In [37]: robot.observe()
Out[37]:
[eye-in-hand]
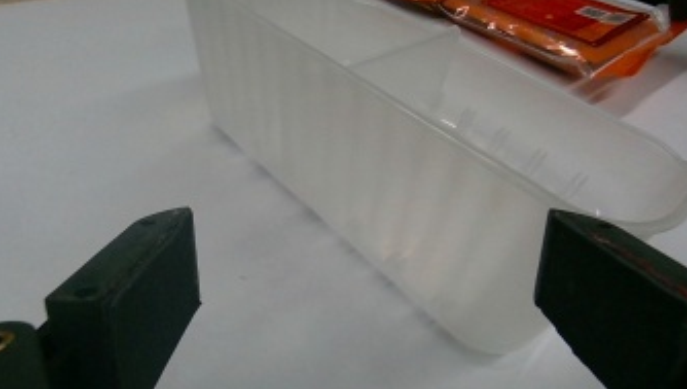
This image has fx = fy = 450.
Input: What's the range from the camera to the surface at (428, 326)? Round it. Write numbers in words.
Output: Nineteen centimetres.
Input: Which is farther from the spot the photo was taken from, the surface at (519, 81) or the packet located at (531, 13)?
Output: The packet located at (531, 13).
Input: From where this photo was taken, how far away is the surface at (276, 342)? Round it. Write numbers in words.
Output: Eighteen centimetres.
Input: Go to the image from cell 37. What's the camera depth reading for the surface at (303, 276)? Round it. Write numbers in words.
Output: Twenty centimetres.
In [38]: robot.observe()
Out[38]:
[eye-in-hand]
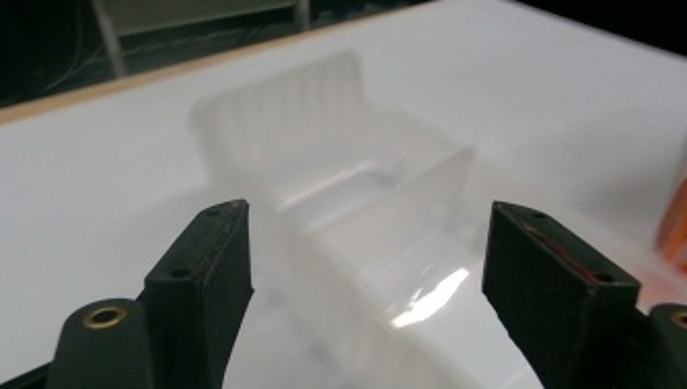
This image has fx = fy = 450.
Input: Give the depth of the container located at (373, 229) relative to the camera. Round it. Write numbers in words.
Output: Twenty-five centimetres.
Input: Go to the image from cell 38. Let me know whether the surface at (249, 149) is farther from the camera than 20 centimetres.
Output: Yes.
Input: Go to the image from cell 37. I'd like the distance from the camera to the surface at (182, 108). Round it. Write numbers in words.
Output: Twenty-nine centimetres.
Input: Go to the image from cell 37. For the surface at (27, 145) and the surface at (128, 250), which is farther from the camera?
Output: The surface at (27, 145).
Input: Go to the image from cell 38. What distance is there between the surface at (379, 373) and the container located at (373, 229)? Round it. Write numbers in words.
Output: Nine centimetres.
